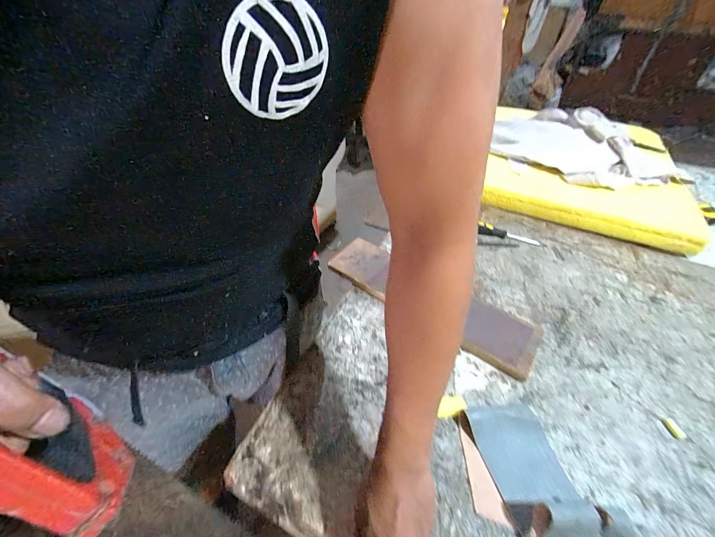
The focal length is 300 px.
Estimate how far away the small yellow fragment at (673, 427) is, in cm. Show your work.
Opposite edges: (663, 417), (683, 440)
Actual size ≈ 4.5 cm
Size in pixels = √((683 − 663)² + (440 − 417)²) = 30 px
Depth = focal length × actual size ÷ size in pixels = 300 × 4.5 ÷ 30 = 45.0 cm
